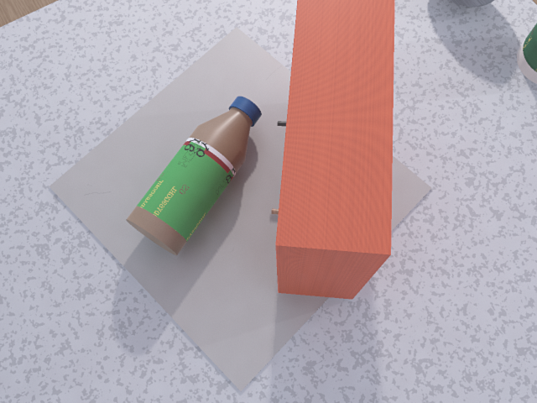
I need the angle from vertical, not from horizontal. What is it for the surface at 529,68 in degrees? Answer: 1
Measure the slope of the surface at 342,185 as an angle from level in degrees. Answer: 0
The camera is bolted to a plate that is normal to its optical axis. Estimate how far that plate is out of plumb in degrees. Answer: 71
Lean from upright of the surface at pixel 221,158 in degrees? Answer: 53
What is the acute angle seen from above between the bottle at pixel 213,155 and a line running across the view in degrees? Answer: 57
